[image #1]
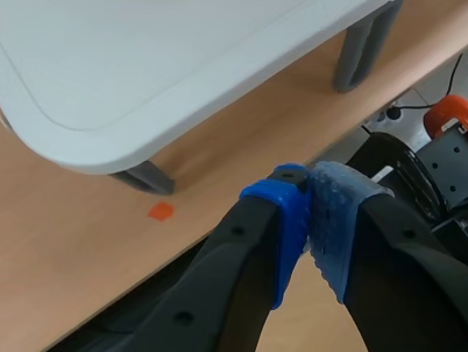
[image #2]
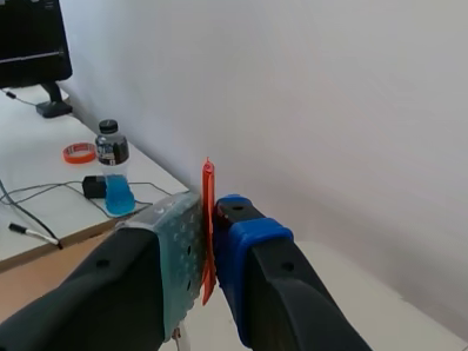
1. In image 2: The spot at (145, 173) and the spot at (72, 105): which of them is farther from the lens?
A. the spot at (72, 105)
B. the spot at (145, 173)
A.
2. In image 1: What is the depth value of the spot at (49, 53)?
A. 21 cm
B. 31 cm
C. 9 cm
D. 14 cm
B.
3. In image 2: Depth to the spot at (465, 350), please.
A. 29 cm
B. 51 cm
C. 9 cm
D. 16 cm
B.
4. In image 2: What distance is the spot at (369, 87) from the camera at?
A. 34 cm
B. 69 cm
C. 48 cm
B.
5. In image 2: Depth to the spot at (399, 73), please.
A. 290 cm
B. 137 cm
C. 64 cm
C.
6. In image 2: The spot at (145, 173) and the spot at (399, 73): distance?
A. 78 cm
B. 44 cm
A.
